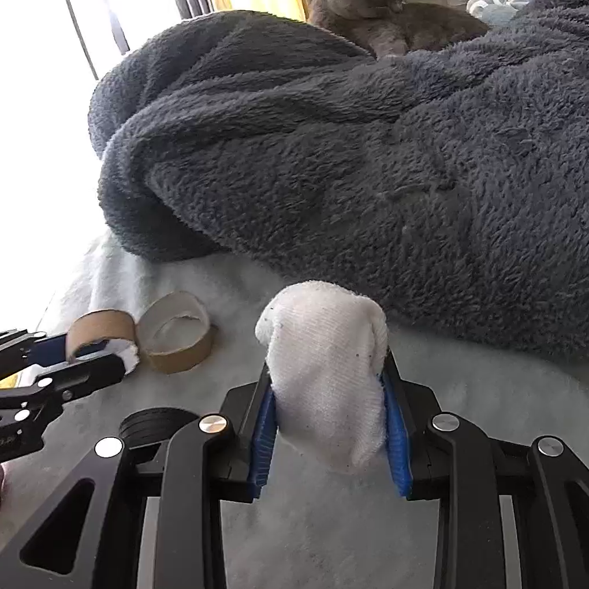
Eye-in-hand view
> If someone dragged the balled white sock to the grey cat, would that drag bring the object closer to the camera or farther from it?
(A) closer
(B) farther
(B)
> Assuming the grey cat stays put, should the balled white sock be carried down or up in the picture to reach it?
(A) up
(B) down
(A)
> width of the balled white sock more than 2 cm?
(A) No
(B) Yes
(B)
